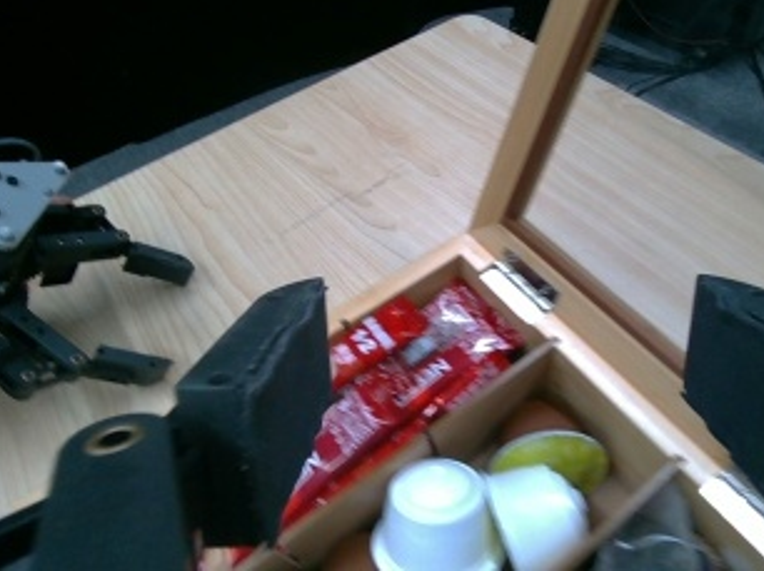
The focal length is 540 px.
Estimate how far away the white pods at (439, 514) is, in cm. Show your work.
Actual size ≈ 4.1 cm
Opposite edges: (383, 514), (490, 514)
Size in pixels = 490 - 383 = 107 px
Depth = focal length · actual size / size in pixels = 540 · 4.1 / 107 = 20.7 cm
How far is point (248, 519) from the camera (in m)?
0.066
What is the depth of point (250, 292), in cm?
36.5
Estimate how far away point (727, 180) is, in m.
0.402
